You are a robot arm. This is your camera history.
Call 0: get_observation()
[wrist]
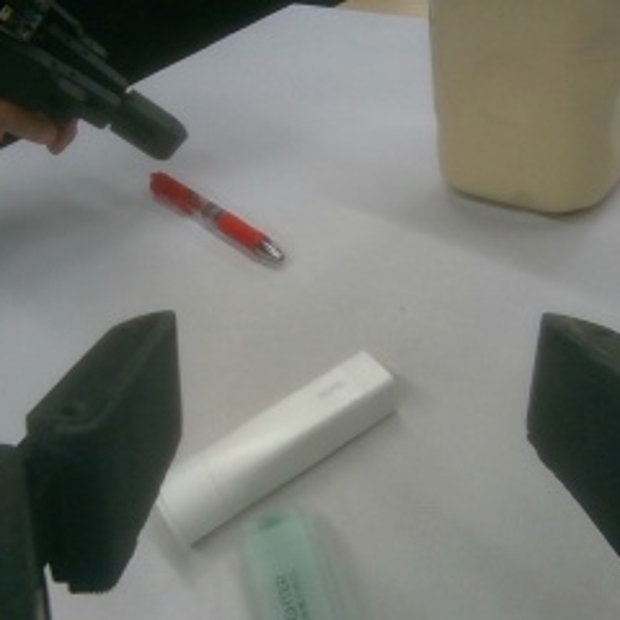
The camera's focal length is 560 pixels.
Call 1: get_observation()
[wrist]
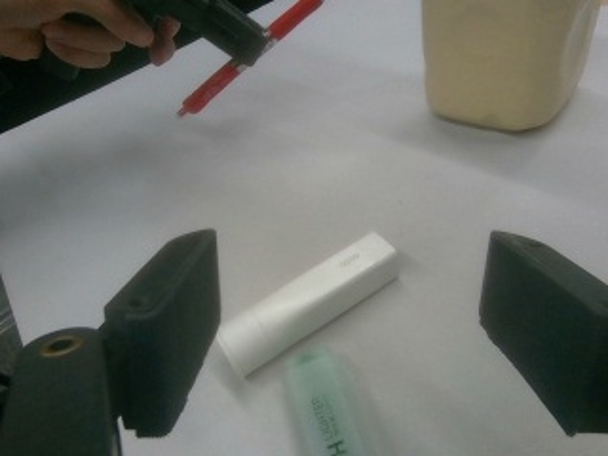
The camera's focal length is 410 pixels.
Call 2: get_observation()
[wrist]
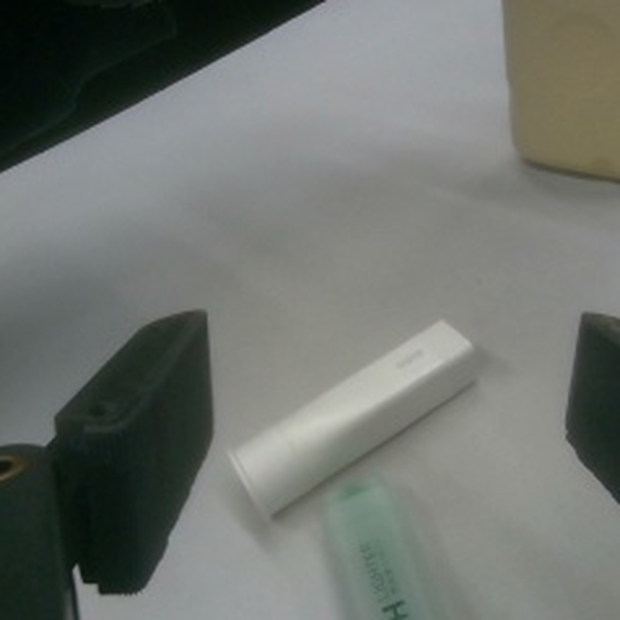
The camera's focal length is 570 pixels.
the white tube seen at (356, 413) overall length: 8.7 cm.
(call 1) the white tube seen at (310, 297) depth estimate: 18.0 cm.
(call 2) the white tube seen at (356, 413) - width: 2.4 cm.
